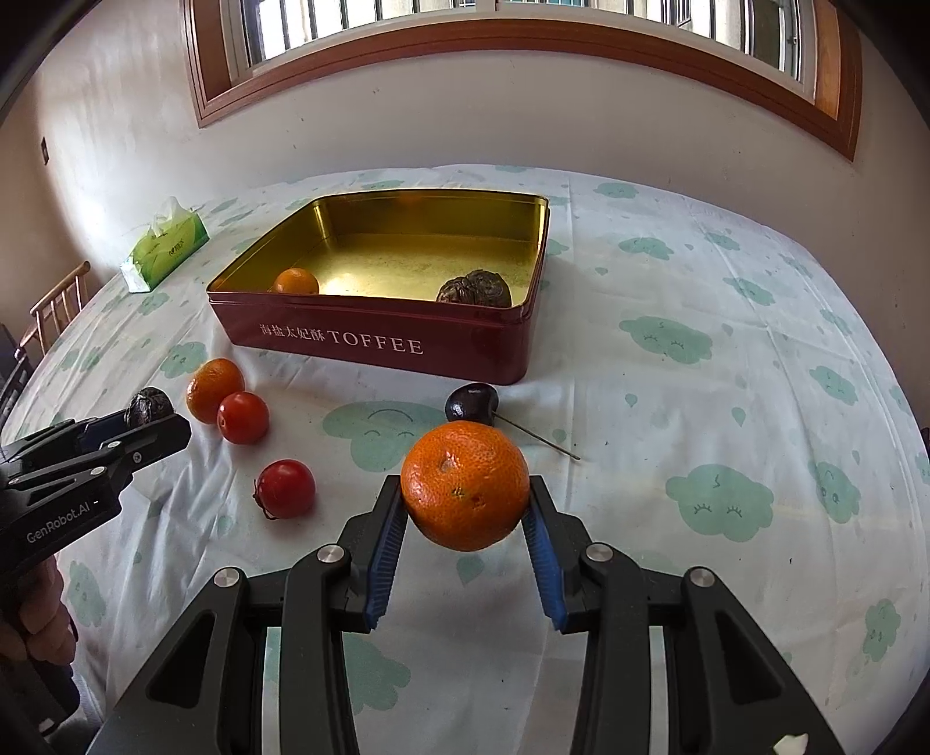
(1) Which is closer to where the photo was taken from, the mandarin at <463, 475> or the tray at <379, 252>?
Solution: Looks like the mandarin.
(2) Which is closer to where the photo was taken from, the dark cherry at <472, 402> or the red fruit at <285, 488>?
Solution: Looks like the red fruit.
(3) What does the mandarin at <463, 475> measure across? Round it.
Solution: Probably around 4 cm.
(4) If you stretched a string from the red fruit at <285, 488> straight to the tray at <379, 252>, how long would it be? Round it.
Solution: Roughly 24 cm in a straight line.
